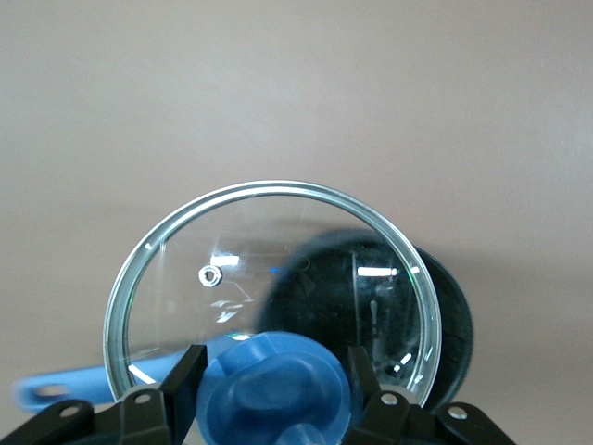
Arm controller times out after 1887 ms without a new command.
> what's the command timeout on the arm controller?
1887 ms
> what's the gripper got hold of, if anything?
a lid, by its knob
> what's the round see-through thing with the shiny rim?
It's a clear lid for cookware.
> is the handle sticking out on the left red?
No, the handle on the left is blue.
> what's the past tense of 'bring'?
brought
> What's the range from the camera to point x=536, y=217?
34.6 centimetres.
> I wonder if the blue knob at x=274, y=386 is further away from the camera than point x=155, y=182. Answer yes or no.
No.
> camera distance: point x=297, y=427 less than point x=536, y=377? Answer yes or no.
Yes.
